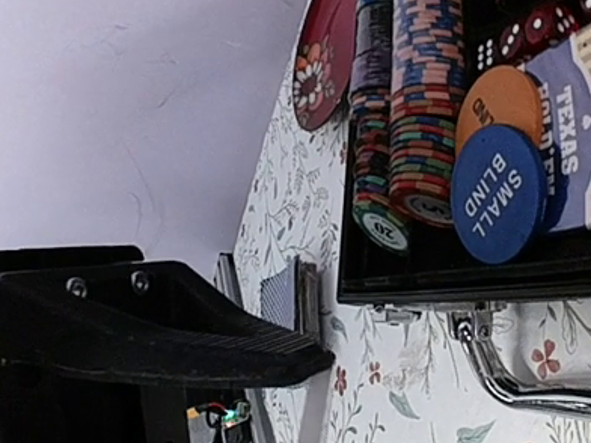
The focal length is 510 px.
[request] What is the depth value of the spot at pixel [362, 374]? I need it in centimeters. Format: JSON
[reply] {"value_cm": 30.3}
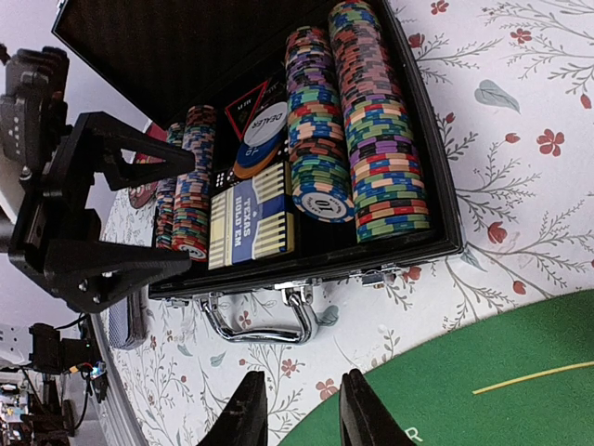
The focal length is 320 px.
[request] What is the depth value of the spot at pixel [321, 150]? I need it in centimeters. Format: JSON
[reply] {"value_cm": 18.0}
